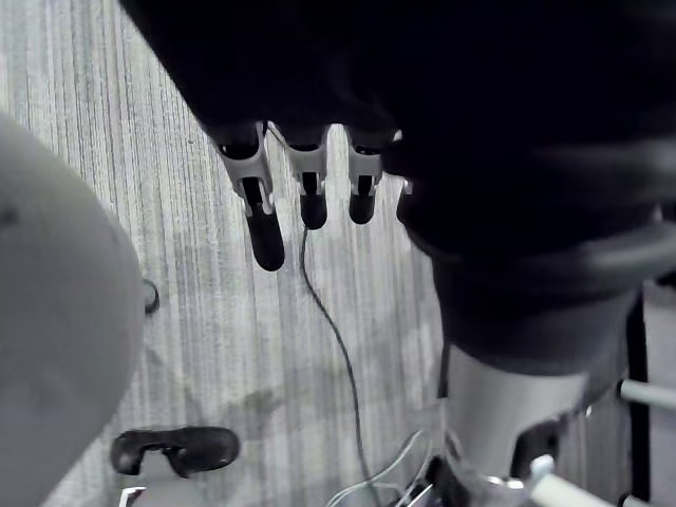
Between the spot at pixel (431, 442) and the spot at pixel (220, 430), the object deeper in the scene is the spot at pixel (431, 442).
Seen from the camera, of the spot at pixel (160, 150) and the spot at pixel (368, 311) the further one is the spot at pixel (368, 311).
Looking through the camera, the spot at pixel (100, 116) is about 48.8 centimeters away.
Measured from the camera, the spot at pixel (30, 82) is 45.1 centimeters away.
